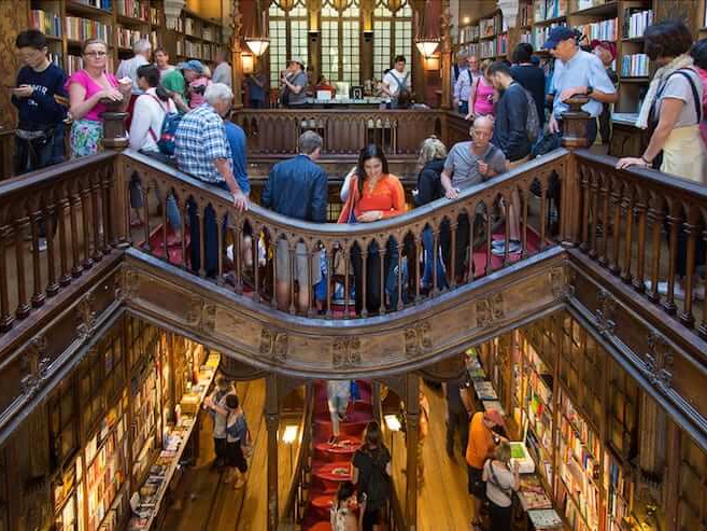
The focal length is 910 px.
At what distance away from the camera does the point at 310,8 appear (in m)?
19.2

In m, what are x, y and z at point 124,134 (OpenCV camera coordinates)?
(-1.16, -0.67, 4.64)

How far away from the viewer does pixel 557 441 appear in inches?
276

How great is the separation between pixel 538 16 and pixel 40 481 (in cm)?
790

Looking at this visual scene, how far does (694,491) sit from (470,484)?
3.36 metres

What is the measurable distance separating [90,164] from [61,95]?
3.24ft

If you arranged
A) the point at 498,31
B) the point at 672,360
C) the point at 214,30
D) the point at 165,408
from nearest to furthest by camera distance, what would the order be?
the point at 672,360
the point at 165,408
the point at 498,31
the point at 214,30

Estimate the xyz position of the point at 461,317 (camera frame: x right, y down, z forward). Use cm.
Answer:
(58, 28, 493)

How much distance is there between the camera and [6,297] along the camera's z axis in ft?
9.97

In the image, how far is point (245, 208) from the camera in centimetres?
462

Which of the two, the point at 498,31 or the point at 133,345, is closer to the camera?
the point at 133,345

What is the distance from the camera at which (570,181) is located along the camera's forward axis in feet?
15.1

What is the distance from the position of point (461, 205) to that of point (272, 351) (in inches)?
50.6

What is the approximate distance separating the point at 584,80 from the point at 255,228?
2.10 m

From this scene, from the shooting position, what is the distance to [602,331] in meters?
3.99

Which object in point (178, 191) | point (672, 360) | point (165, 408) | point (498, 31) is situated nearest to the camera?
point (672, 360)

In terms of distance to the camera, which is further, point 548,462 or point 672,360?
point 548,462

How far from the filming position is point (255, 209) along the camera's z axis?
4672 millimetres

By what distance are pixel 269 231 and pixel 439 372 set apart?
1740mm

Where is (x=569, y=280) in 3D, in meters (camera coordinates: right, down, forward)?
(1.11, 0.08, 4.71)

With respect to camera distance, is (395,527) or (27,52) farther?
(395,527)

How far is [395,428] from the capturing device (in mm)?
8328

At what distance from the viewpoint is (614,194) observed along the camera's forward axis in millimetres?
3938
